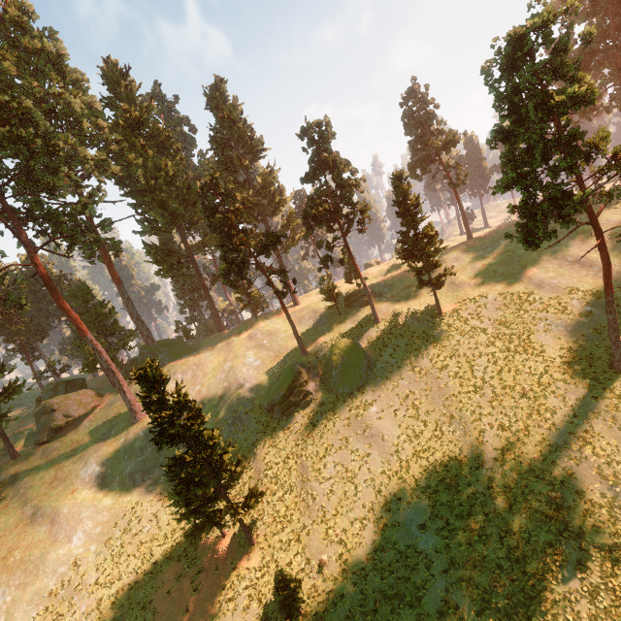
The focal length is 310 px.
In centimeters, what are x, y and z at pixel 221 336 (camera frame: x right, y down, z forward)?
(-1606, 465, 5616)

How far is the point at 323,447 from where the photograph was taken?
2797cm

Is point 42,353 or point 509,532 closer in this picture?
point 509,532

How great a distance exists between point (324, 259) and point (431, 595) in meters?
28.3

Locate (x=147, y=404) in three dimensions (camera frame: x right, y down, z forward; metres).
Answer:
(-10.92, 6.25, 20.73)

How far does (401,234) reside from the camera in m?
34.2

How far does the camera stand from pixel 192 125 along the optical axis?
67938mm

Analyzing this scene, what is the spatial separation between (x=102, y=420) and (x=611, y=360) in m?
54.7

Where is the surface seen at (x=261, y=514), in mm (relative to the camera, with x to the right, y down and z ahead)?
(-4081, 17011, 25859)

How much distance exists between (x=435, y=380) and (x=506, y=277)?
17.0 m

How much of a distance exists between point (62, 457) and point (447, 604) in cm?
4180

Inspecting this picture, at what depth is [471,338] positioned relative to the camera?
101ft

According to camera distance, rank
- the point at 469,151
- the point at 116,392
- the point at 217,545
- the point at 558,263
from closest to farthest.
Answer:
1. the point at 217,545
2. the point at 558,263
3. the point at 116,392
4. the point at 469,151

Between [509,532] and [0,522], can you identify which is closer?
[509,532]

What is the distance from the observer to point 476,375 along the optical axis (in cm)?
2762

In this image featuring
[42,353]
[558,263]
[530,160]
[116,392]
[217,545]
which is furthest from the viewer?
[42,353]

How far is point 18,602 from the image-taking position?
80.8ft

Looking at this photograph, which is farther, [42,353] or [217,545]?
[42,353]

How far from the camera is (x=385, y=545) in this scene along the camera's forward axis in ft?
69.1

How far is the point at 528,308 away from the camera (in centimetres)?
3094

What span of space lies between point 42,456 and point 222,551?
1131 inches

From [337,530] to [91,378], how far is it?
71344 millimetres

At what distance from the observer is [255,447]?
32500mm
